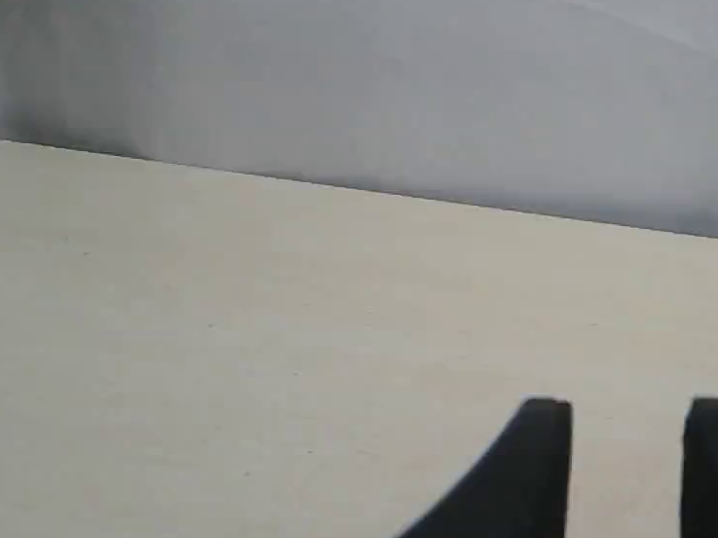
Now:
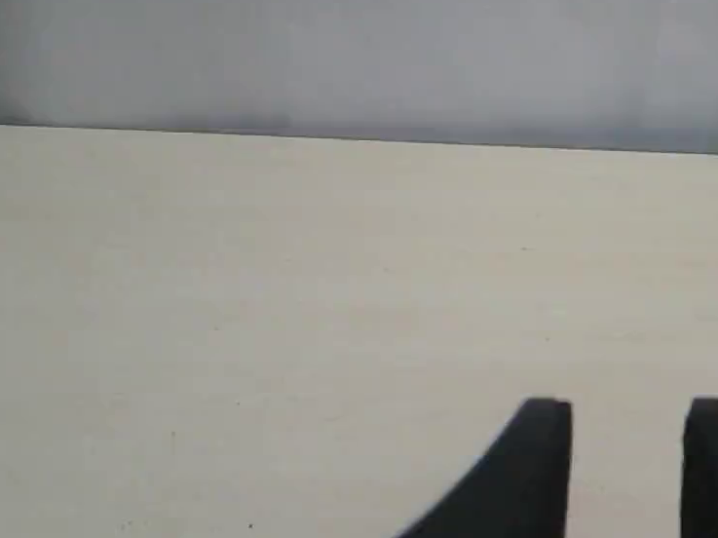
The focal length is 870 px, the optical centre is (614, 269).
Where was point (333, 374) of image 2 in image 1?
[402, 433]
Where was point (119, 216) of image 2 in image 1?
[213, 255]
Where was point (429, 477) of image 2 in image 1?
out of view
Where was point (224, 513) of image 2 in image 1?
out of view
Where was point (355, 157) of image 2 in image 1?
[438, 218]
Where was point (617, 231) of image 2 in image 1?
[686, 317]
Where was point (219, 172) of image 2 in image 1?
[310, 221]
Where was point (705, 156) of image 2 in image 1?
out of view
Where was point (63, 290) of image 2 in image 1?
[155, 323]
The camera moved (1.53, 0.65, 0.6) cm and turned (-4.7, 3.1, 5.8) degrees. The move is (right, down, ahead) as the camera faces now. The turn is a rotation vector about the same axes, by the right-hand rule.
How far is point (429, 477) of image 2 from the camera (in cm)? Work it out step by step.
Same point in image 1: out of view, so can't triangulate
Estimated depth: about 37.1 cm
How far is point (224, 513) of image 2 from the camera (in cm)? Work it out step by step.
Same point in image 1: out of view, so can't triangulate
Estimated depth: about 34.8 cm
